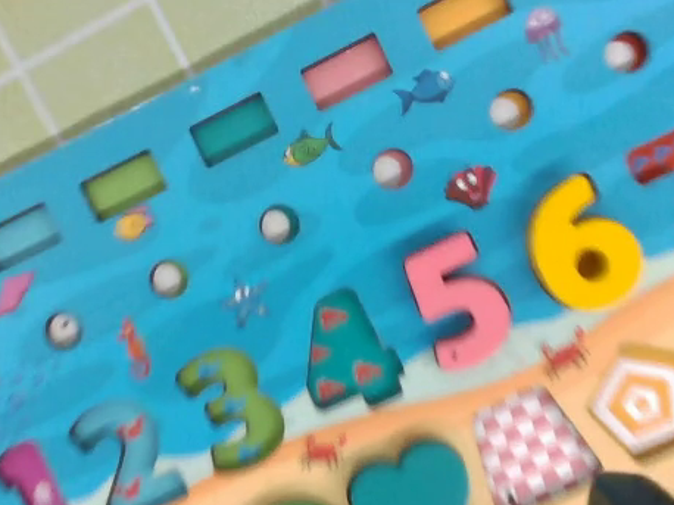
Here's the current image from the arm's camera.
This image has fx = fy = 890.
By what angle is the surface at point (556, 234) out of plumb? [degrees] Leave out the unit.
86
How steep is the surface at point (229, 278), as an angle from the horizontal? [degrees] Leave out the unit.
2
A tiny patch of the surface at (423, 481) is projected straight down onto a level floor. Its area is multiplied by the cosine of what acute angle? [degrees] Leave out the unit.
3
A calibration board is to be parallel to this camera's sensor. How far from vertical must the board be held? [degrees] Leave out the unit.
84
